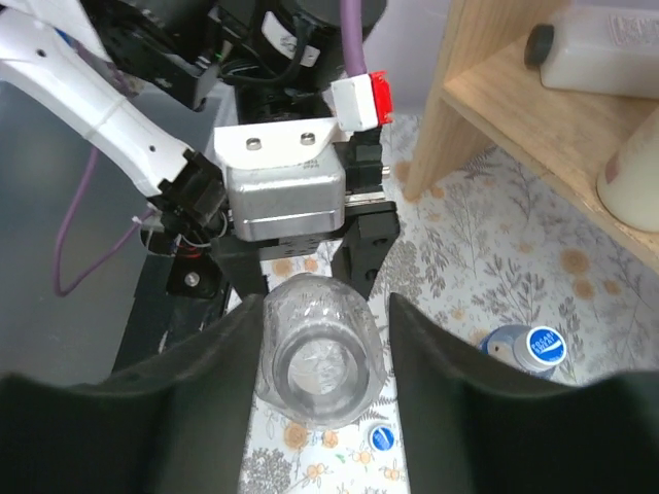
**I need the actual distance from the spot at [453, 242] to the spot at [371, 302], not the on-screen one. No need to be exact.**
Straight line: 6 inches.

**Is the spot at [371, 302] or is the spot at [466, 14] the farther one from the camera?**
Probably the spot at [371, 302].

**What's the distance from my viewpoint to the spot at [474, 361]? No need to be exact.**
Approximately 3 inches.

